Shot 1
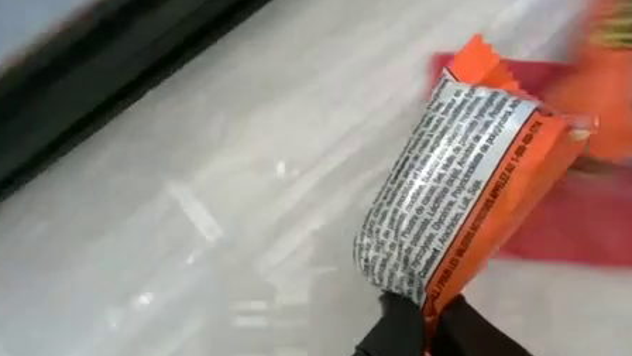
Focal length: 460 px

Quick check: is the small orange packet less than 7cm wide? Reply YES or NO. YES
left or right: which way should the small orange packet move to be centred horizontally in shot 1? left
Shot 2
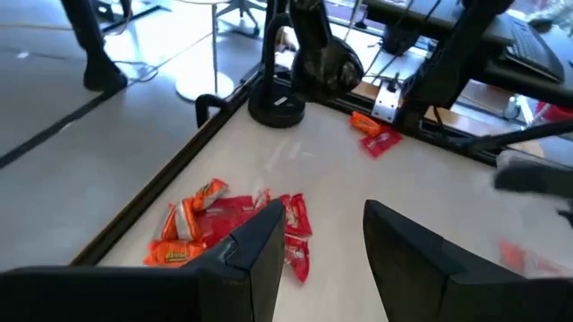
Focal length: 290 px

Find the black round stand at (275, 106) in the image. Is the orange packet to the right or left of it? right
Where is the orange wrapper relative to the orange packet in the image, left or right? left
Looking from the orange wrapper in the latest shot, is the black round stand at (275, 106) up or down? up
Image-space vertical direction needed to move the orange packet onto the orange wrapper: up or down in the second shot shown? down
